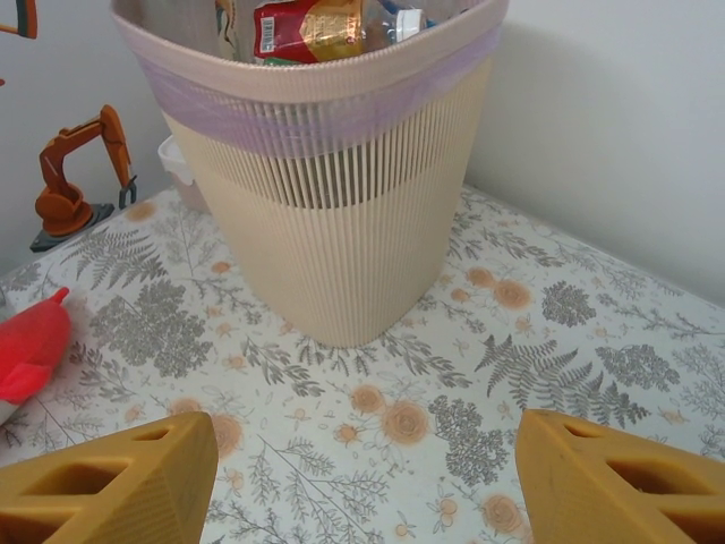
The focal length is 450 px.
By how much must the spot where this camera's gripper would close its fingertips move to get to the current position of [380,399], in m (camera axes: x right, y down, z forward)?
(0.015, 0.088, 0.331)

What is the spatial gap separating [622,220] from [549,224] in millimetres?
87

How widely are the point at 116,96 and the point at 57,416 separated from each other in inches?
17.02

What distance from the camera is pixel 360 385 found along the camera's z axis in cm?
43.5

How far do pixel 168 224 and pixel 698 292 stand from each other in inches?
26.99

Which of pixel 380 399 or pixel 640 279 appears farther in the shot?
pixel 640 279

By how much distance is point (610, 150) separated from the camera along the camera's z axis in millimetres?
523

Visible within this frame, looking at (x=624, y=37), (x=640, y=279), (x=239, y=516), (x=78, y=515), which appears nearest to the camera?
(x=78, y=515)

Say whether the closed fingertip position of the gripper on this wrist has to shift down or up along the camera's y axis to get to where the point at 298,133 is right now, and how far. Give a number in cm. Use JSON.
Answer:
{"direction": "up", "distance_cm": 11.4}

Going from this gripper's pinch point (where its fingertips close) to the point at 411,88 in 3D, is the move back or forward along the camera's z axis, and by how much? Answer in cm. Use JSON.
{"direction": "forward", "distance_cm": 16.6}

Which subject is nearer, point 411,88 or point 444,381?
point 411,88

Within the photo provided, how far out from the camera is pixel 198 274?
54.1 cm

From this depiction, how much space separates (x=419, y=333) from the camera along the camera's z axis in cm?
47.3

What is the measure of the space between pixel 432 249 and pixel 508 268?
0.14 m

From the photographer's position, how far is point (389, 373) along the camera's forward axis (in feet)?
1.45

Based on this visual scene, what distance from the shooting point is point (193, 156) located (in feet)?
1.16

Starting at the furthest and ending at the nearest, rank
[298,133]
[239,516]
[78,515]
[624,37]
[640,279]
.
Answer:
[640,279] → [624,37] → [239,516] → [298,133] → [78,515]

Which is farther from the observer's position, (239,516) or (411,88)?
(239,516)

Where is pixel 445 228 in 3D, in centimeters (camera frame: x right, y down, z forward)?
(8.1, -4.2, 44.0)

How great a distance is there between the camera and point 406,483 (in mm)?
373

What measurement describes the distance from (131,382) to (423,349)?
11.66 inches

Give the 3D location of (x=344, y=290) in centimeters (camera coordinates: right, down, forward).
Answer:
(-1.6, 1.7, 38.5)

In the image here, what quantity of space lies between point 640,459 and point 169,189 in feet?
2.27

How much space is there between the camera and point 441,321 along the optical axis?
0.48 meters

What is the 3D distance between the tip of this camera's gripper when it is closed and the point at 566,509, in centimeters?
3.9

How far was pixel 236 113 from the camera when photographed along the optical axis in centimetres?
26.2

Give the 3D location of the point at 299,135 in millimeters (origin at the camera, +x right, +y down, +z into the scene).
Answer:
(-37, -79, 259)
